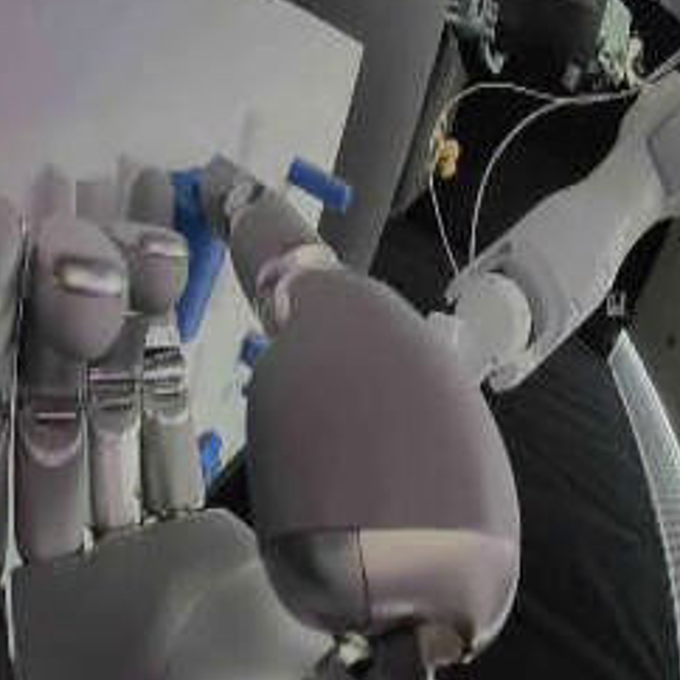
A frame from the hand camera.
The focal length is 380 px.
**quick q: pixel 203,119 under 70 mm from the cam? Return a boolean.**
False

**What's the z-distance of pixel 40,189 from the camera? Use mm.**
88 mm.

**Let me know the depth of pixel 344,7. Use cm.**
22.9 cm.

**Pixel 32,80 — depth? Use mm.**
70 mm.

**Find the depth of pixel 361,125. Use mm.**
359 mm.

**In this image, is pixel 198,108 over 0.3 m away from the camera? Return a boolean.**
False

